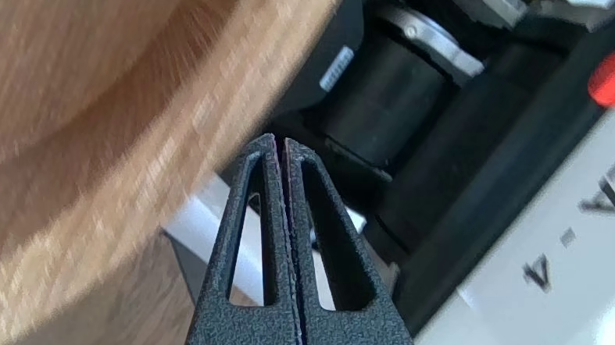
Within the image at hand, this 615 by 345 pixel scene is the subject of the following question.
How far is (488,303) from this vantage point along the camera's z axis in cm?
18.9

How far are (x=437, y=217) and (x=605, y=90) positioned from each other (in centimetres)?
9.5

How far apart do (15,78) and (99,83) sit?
1.30 inches

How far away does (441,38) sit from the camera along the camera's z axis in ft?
1.764

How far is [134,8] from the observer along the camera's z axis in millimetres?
189

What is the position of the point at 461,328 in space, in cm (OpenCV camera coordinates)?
(5.5, 5.7, 19.4)

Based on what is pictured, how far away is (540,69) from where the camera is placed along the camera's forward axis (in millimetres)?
252

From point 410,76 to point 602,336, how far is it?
0.415 metres

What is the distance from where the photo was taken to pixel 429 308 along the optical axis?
21.1 centimetres

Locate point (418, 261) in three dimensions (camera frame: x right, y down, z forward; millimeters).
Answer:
(47, 39, 230)

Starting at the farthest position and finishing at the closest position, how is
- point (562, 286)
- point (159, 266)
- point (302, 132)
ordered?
point (159, 266)
point (302, 132)
point (562, 286)

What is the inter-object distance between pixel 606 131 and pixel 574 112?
14 mm

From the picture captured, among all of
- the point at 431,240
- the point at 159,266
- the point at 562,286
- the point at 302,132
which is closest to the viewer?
the point at 562,286

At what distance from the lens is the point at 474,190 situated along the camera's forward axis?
0.731 ft

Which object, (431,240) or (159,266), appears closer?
(431,240)

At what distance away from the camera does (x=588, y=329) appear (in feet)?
0.507

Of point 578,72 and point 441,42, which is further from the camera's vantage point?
point 441,42

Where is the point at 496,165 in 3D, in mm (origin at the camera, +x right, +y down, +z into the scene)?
(76, -3, 219)

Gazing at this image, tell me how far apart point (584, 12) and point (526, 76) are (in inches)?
1.48

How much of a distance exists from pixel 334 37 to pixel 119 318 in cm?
59.9

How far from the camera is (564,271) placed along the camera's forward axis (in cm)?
17.0

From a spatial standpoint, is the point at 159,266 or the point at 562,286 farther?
the point at 159,266

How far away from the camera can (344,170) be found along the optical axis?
1.839 ft
